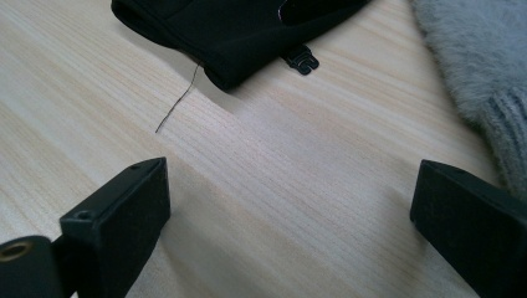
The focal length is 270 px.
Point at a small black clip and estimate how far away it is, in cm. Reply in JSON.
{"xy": [298, 58], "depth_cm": 13.3}
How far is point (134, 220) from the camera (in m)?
0.065
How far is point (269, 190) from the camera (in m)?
0.104
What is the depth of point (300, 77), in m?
0.130
